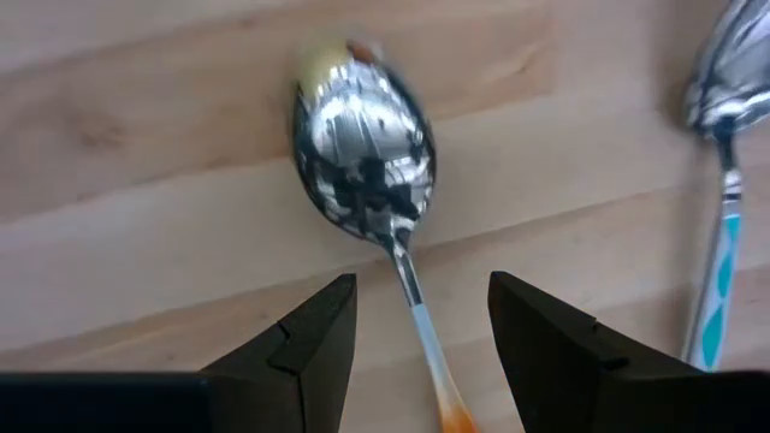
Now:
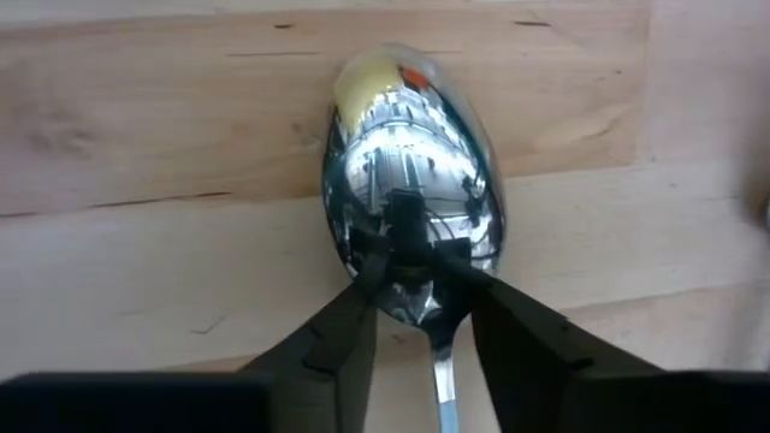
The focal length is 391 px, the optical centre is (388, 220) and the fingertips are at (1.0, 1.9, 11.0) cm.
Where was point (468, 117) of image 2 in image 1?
[407, 85]
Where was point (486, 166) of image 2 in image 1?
[422, 121]
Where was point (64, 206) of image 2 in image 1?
[106, 188]
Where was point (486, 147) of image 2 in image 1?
[421, 107]
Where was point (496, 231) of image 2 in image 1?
[432, 165]
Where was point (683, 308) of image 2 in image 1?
[627, 213]
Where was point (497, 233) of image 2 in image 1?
[432, 167]
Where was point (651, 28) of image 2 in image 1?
out of view
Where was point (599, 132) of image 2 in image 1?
[519, 70]
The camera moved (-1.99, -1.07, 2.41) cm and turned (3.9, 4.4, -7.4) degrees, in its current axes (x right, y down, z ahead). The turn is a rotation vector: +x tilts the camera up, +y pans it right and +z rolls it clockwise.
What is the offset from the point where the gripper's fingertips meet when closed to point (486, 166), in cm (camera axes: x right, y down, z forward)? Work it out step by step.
Match in image 1: (422, 121)
Lens distortion: small
Without the rotation = (422, 121) rotated by (-3.9, -4.4, 7.4) degrees = (402, 152)
Shift in x = 402 - 486 = -84 px
Pixels from centre = 402 - 388 = 14 px
Depth = (focal length * move right - pixels from centre * move ahead) / shift = (391 * (-1.99) - 14 * 2.41) / (-84) = (-778.09 - 33.74) / (-84) = -811.83 / (-84) = 9.7 cm
Right of the camera = (x - centre x) * depth / focal length = (486 - 388) * 9.7 / 391 = 2.4 cm
Down from the camera = (y - centre y) * depth / focal length = (166 - 220) * 9.7 / 391 = -1.3 cm
Offset = (right, down, depth) - fingertips = (2.4, -1.3, 9.7) - (1.0, 1.9, 11.0) = (1.4, -3.2, -1.3) cm
Between the fingers? no
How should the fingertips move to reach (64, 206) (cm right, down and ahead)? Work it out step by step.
Match in image 1: (106, 188)
Lens distortion: small
Without the rotation = (106, 188) rotated by (-3.9, -4.4, 7.4) degrees = (65, 174)
Shift in y = 174 - 206 = -32 px
Pixels from centre = 174 - 220 = -46 px
Depth = (focal length * move down - pixels from centre * move ahead) / shift = (391 * (-1.07) - (-46) * 2.41) / (-32) = (-418.37 - (-110.86)) / (-32) = -307.51 / (-32) = 9.6 cm
Right of the camera: about -8.1 cm
Down from the camera: about -0.4 cm
Offset = (right, down, depth) - fingertips = (-8.1, -0.4, 9.6) - (1.0, 1.9, 11.0) = (-9.1, -2.3, -1.4) cm
Between the fingers? no
